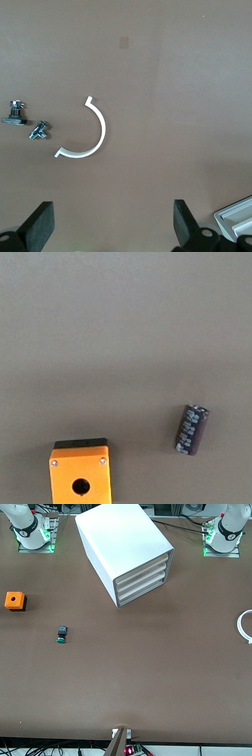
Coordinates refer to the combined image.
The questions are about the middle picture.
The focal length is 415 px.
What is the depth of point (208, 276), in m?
0.525
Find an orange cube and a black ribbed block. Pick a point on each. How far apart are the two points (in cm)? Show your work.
Orange cube: pixel (80, 480), depth ≈ 52.3 cm
Black ribbed block: pixel (191, 429), depth ≈ 53.9 cm
Offset across the image ≈ 15.6 cm
Depth offset = 53.9 - 52.3 = 1.6 cm
Total distance = √(offset across the image² + depth offset²) = √(15.6² + 1.6²) = 15.7 cm
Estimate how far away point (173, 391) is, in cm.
55.0
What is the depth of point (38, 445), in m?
0.557
